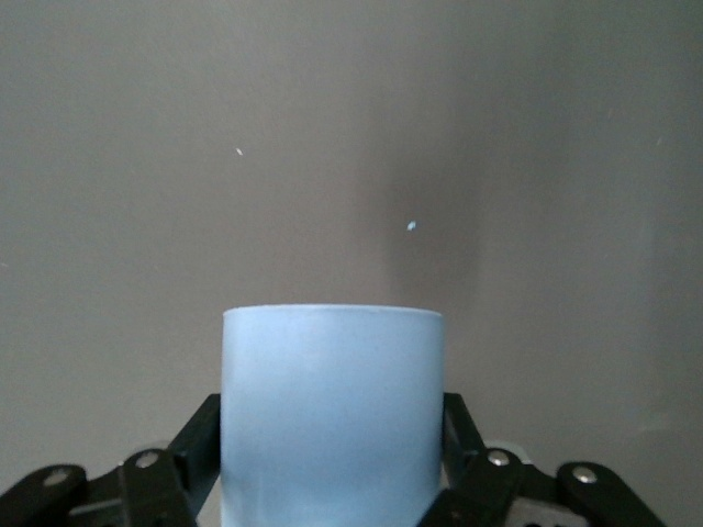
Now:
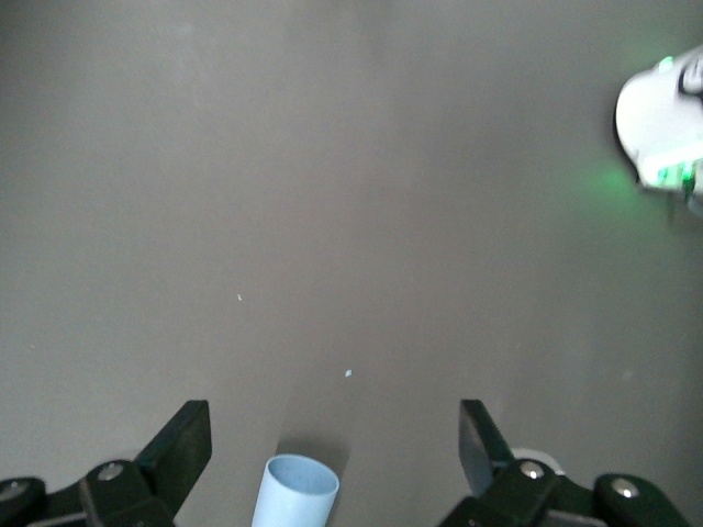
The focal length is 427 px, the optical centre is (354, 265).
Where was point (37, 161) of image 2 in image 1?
out of view
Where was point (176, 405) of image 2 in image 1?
[195, 311]
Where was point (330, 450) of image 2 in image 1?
hidden
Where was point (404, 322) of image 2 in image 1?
[479, 140]
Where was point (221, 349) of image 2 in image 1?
[234, 228]
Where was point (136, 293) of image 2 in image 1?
[109, 178]
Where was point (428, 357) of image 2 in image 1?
[526, 183]
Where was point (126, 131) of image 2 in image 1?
out of view
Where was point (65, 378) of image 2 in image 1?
[55, 301]
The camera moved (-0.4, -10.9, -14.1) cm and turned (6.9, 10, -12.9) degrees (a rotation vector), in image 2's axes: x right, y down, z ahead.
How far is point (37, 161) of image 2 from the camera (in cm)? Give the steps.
In image 1: out of view, so can't triangulate
Depth ≈ 43.8 cm
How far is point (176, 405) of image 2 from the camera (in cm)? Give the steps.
In image 1: (195, 311)
Lens distortion: small
Corrected for the turn = (195, 311) rotated by (-6.9, -10, 12.9) degrees = (87, 320)
Shift in x = 87 - 176 = -89 px
Pixels from centre = 87 - 354 = -267 px
Depth = (focal length × move right - pixels from centre × move ahead) / shift = (427 × (-0.4) - (-267) × (-14.1)) / (-89) = (-170.8 - 3764.7) / (-89) = -3935.5 / (-89) = 44.2 cm
